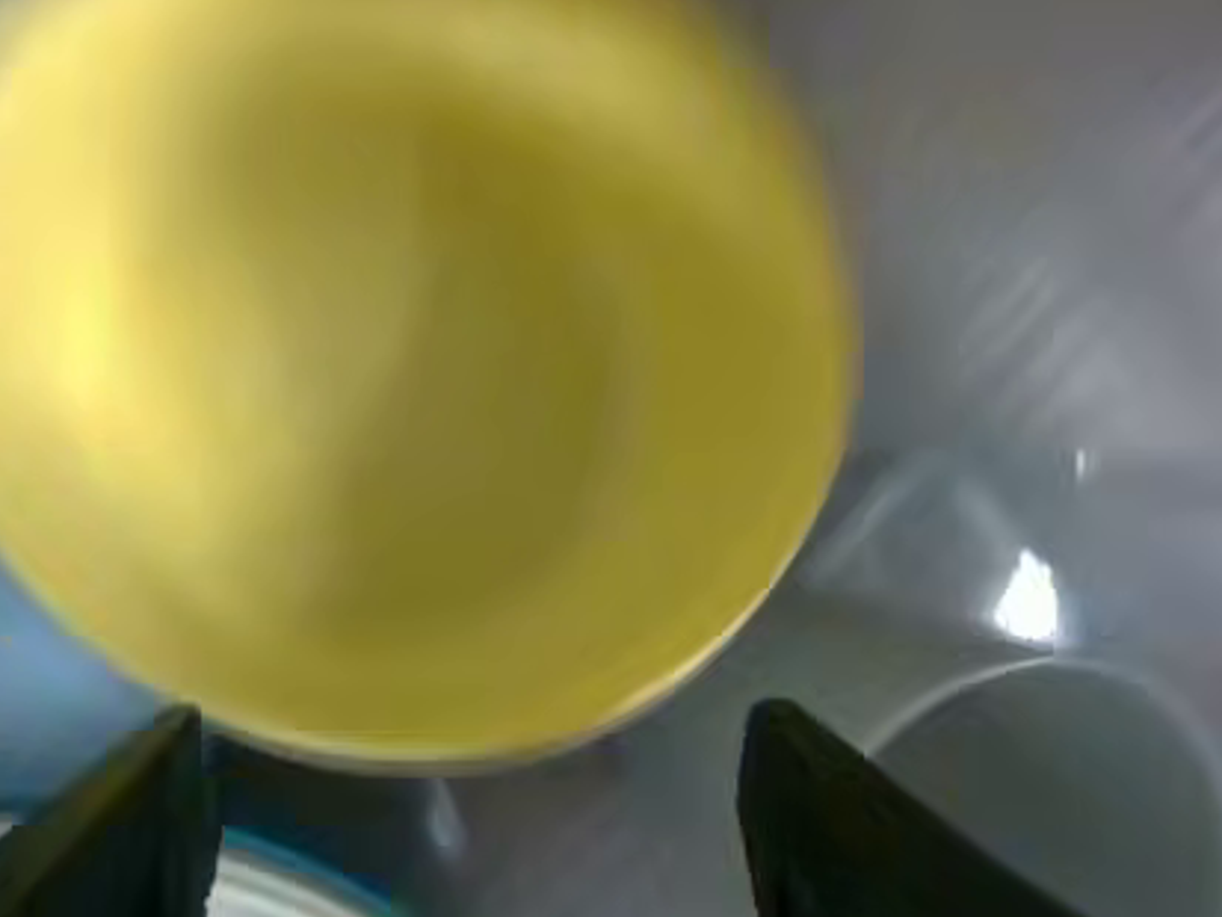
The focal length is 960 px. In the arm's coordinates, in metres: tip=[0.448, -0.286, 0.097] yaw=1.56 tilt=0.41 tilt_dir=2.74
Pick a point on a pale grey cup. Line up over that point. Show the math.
Pale grey cup: at (1063, 797)
Going straight down, the gripper lands at: (415, 572)
Error right in the picture ~ 0.159 m
Error up in the picture ~ -0.067 m
Picture right, in the arm's axes = (cos(yaw), sin(yaw)) = (cos(1.56), sin(1.56)) = (0.011, 1.000)
Picture up, in the arm's axes = (-sin(yaw), cos(yaw)) = (-1.000, 0.011)
Move = error right * picture right + error up * picture up = 0.159 * (0.011, 1.000) + (-0.067) * (-1.000, 0.011) = (0.069, 0.158) m
New position = tip + move = (0.448, -0.286) + (0.069, 0.158) = (0.517, -0.128) m
Distance to move = sqrt(0.069**2 + 0.158**2) = 0.172 m
Already lined up (within 0.02 m)? 0.172 >= 0.02, so no
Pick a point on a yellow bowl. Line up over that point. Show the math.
Yellow bowl: at (368, 323)
Going straight down, the gripper lands at: (415, 572)
Error right in the picture ~ -0.008 m
Error up in the picture ~ 0.043 m
Picture right, in the arm's axes = (cos(yaw), sin(yaw)) = (cos(1.56), sin(1.56)) = (0.011, 1.000)
Picture up, in the arm's axes = (-sin(yaw), cos(yaw)) = (-1.000, 0.011)
Move = error right * picture right + error up * picture up = -0.008 * (0.011, 1.000) + 0.043 * (-1.000, 0.011) = (-0.043, -0.008) m
New position = tip + move = (0.448, -0.286) + (-0.043, -0.008) = (0.405, -0.294) m
Distance to move = sqrt((-0.043)**2 + (-0.008)**2) = 0.044 m
Already lined up (within 0.02 m)? 0.044 >= 0.02, so no
